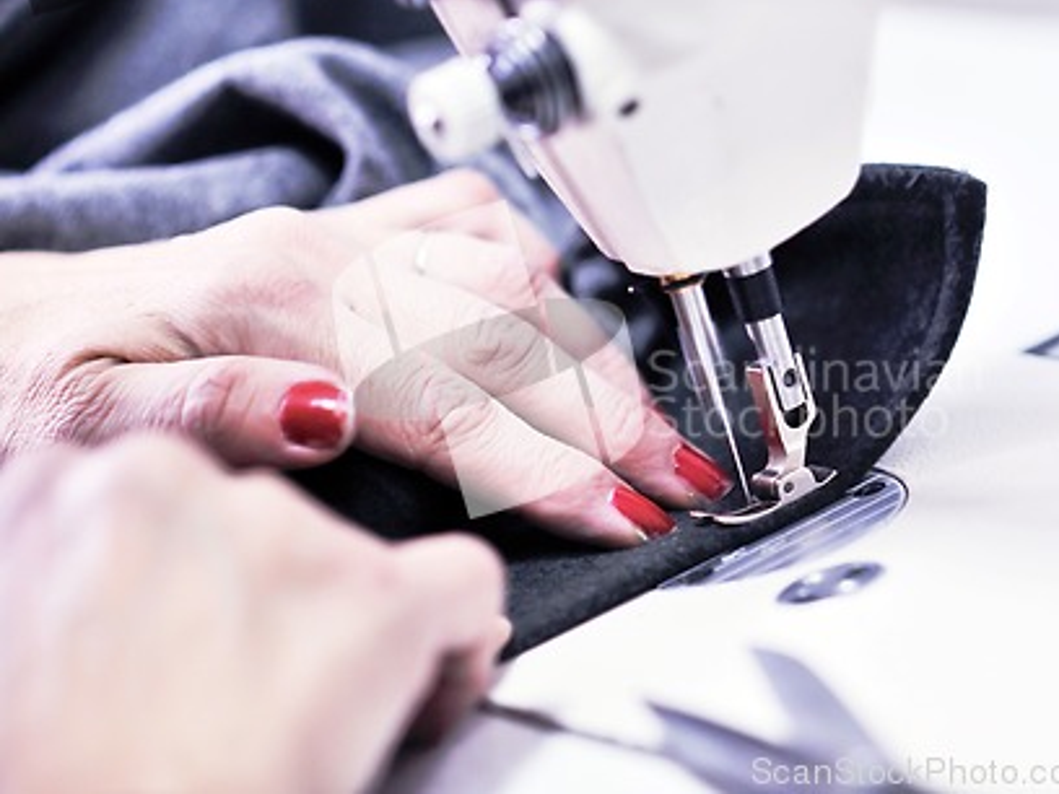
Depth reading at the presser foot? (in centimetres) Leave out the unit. 45.8
